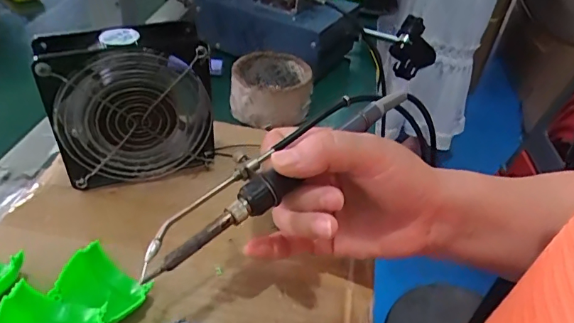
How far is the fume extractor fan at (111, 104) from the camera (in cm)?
36.1
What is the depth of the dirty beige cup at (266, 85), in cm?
49.0
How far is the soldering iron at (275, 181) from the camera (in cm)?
27.4
